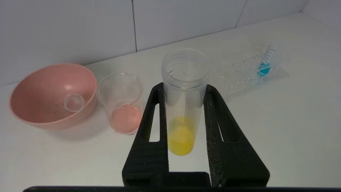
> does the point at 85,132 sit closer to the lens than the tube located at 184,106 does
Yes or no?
No
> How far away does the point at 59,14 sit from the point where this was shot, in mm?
Its depth is about 356 millimeters.
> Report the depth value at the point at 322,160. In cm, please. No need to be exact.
Somewhere near 36 centimeters.
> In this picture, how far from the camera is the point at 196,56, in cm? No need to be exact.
I'd say 12 centimeters.
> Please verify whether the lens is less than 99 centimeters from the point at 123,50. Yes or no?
Yes
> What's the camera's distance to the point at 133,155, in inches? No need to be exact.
It's about 3 inches away.
